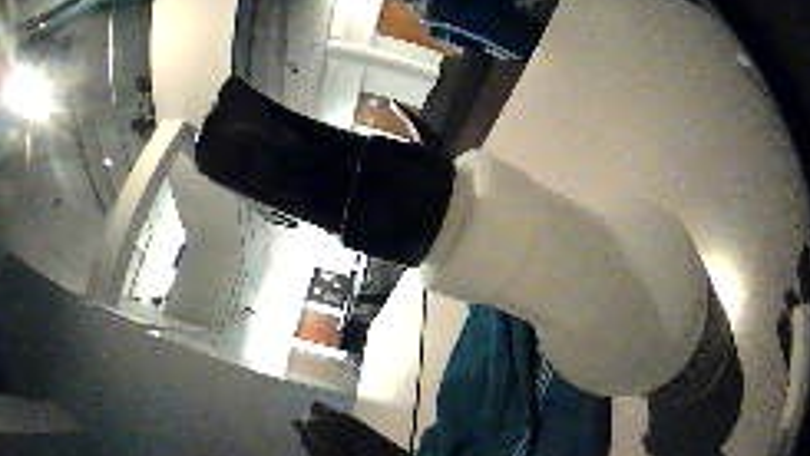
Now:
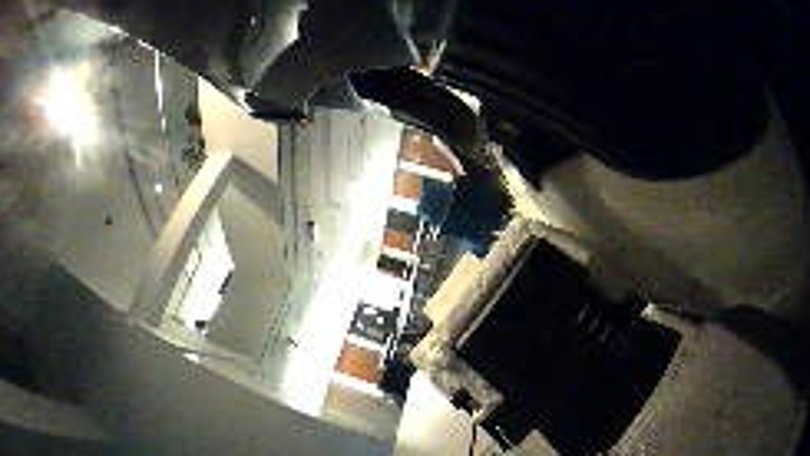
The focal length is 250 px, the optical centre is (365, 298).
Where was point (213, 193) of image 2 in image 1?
[163, 163]
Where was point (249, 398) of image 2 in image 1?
[214, 368]
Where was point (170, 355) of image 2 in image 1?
[131, 333]
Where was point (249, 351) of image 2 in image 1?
[208, 323]
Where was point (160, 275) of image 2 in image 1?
[114, 254]
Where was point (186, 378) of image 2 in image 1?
[150, 355]
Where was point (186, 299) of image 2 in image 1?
[141, 276]
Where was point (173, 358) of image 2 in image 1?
[135, 336]
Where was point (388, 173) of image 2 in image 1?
hidden
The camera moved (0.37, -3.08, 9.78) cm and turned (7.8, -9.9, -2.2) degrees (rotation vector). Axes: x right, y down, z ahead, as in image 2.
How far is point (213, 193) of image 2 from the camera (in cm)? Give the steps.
In image 1: (163, 163)
Lens distortion: too large to triangulate
Estimated depth ≈ 305.9 cm
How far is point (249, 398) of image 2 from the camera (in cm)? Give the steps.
In image 1: (214, 368)
Lens distortion: too large to triangulate
Estimated depth ≈ 205.2 cm
